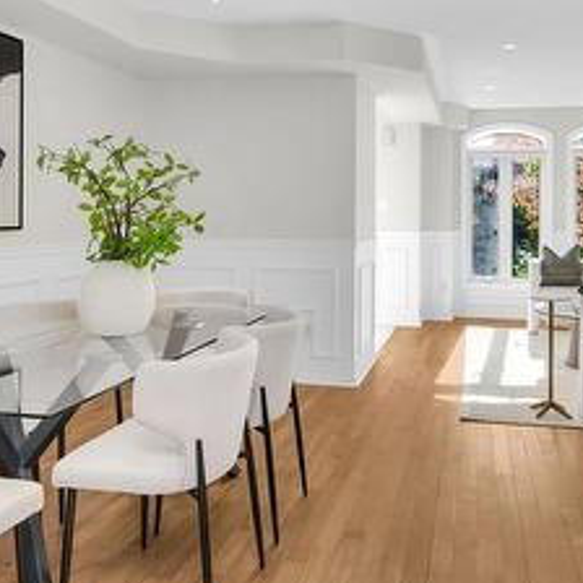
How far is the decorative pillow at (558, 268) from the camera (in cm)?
555.9
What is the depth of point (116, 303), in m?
3.031
